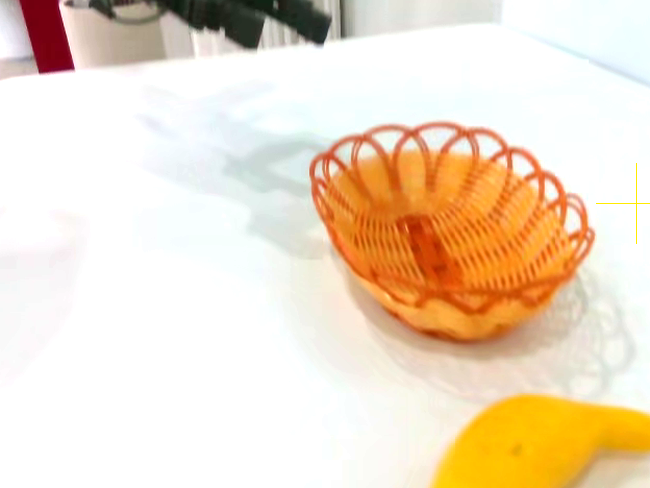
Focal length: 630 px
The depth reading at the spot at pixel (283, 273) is thirty-four centimetres.
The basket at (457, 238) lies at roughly thirty-five centimetres from the camera.
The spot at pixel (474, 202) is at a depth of thirty-seven centimetres.
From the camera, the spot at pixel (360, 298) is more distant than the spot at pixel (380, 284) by five centimetres.
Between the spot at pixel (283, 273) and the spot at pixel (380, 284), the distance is nine centimetres.
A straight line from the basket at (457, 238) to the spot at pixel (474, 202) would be three centimetres long.
